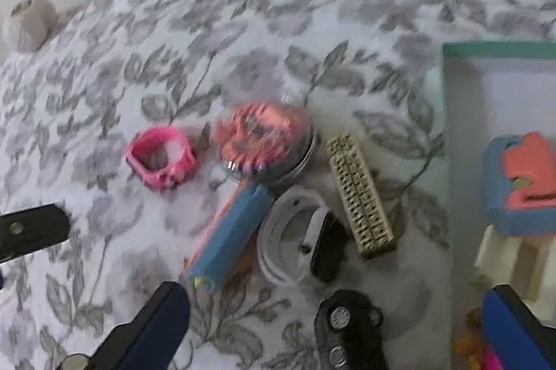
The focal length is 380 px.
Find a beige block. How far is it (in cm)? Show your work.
Location: (361, 203)
Edge pixels: (341, 201), (376, 187)
Apparent span = sqrt((376 - 341)^2 + (201 - 187)^2) = 38 px
True span: about 2.2 cm
Depth = focal length * true span / apparent span = 380 * 2.2 / 38 = 22.0 cm
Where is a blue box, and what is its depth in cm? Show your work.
Location: (228, 233)
Edge pixels: (201, 281), (260, 184)
Apparent span = sqrt((260 - 201)^2 + (281 - 184)^2) = 114 px
True span: about 6.3 cm
Depth = focal length * true span / apparent span = 380 * 6.3 / 114 = 21.0 cm
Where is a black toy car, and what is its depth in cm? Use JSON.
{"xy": [358, 359], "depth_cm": 15.9}
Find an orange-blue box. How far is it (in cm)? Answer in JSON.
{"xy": [526, 184], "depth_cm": 16.5}
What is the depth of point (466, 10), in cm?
28.2
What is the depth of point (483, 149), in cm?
22.3
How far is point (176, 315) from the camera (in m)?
0.099
